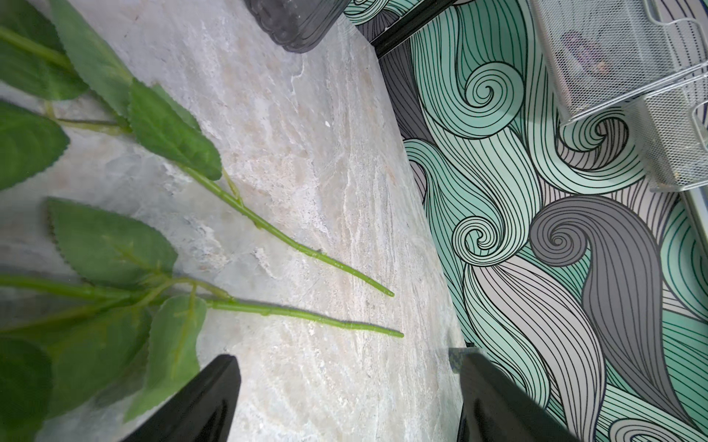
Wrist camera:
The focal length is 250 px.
Question: Now find how far the point at (490, 122) is from the point at (474, 318). [centimetres]
Answer: 42.7 cm.

Question: If I'm looking through this camera, how far away is the point at (474, 318)? [centimetres]
Answer: 60.8 cm.

Question: is the point at (503, 224) more distant from the lens than the point at (105, 343)
Yes or no?
Answer: Yes.

Question: Out of the point at (477, 95) and the point at (440, 376), which one is the farther away?
Answer: The point at (477, 95).

